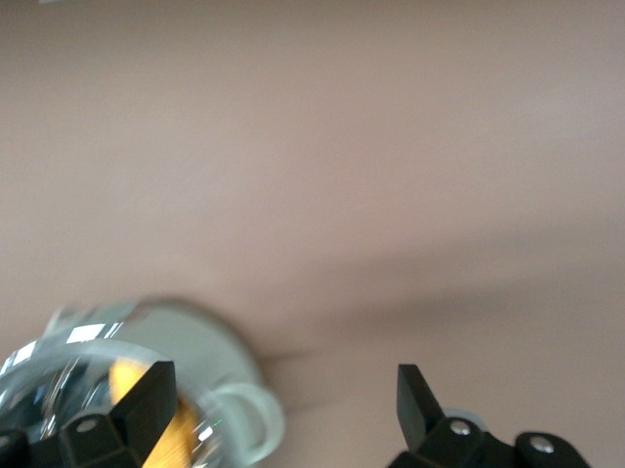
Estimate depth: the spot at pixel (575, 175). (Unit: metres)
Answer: 0.409 metres
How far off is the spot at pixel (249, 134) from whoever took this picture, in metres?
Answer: 0.409 metres
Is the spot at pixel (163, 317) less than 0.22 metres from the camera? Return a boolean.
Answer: False
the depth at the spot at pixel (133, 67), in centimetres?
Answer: 40.1 centimetres
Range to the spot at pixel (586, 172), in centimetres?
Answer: 40.9 centimetres
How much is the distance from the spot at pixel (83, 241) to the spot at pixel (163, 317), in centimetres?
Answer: 12.4 centimetres
